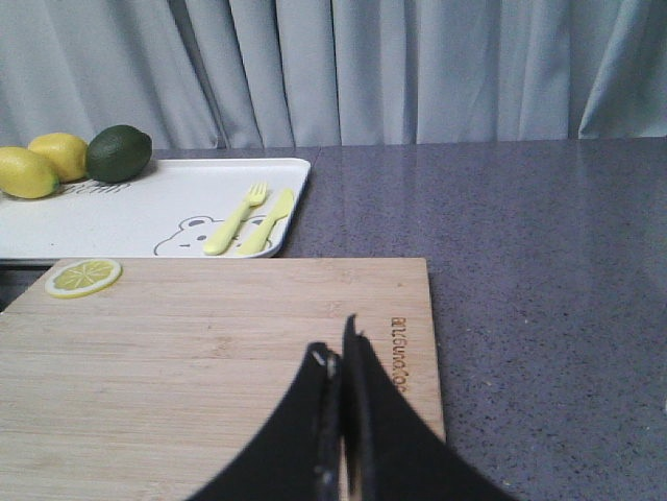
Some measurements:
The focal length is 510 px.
Input: In this picture, how far from the camera is the spot at pixel (507, 241)? Report lengths in mm. Answer in JSON.
Output: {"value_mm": 490}
Input: i need the depth for the spot at pixel (414, 105)
Report lengths in mm. Answer in JSON.
Output: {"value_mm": 747}
Input: Is the spot at pixel (513, 363) or is the spot at pixel (257, 283) the farther one from the camera? Answer in JSON.
Output: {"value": "spot at pixel (257, 283)"}
